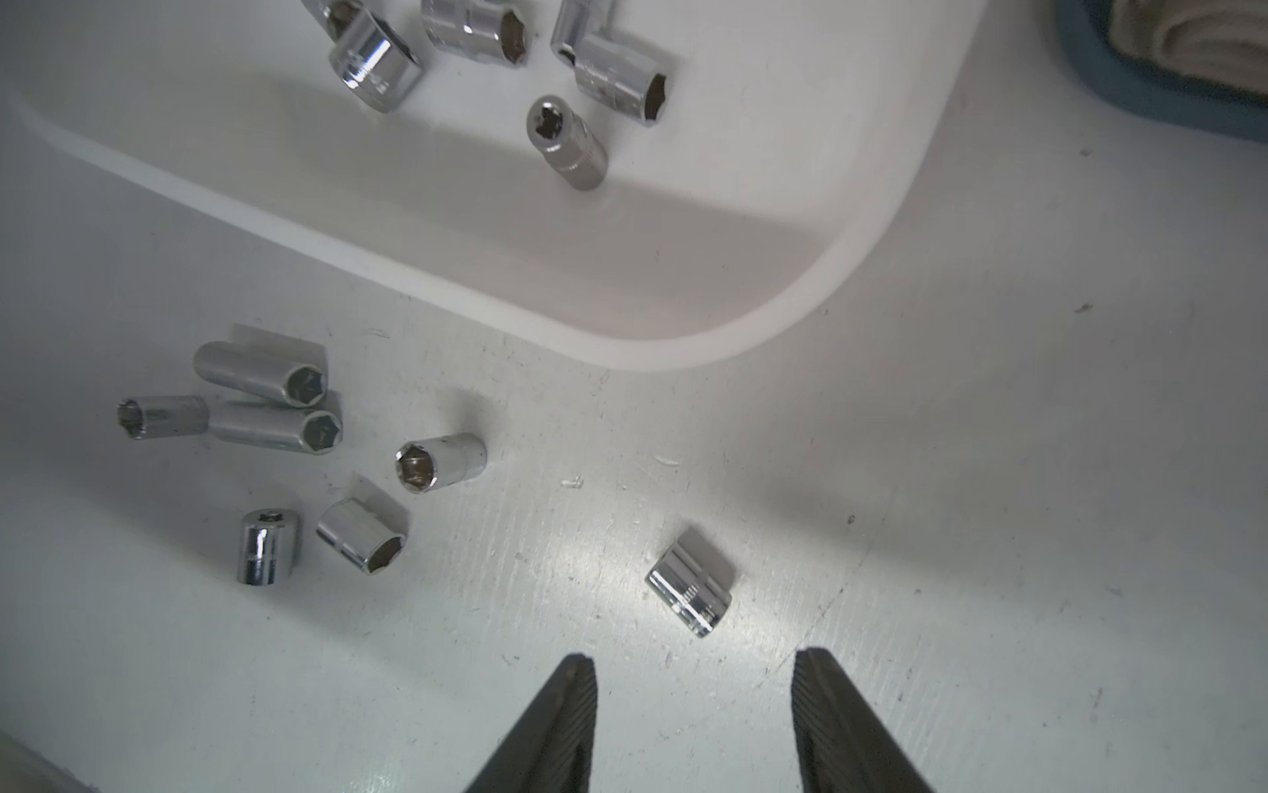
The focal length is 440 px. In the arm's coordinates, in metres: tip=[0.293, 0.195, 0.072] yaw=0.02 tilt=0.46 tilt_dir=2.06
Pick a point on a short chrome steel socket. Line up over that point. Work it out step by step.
Short chrome steel socket: pixel (689, 592)
Where the gripper would land: (706, 560)
Gap right in the picture ~ -0.005 m
Gap up in the picture ~ -0.010 m
Picture right, in the arm's axes = (cos(yaw), sin(yaw)) = (cos(0.02), sin(0.02)) = (1.000, 0.020)
Picture up, in the arm's axes = (-sin(yaw), cos(yaw)) = (-0.020, 1.000)
Move = gap right * picture right + gap up * picture up = -0.005 * (1.000, 0.020) + (-0.010) * (-0.020, 1.000) = (-0.005, -0.010) m
New position = tip + move = (0.293, 0.195) + (-0.005, -0.010) = (0.288, 0.185) m
Length of the move = sqrt((-0.005)**2 + (-0.010)**2) = 0.011 m
Lined up before moving (within 0.02 m)? 0.011 < 0.02, so yes
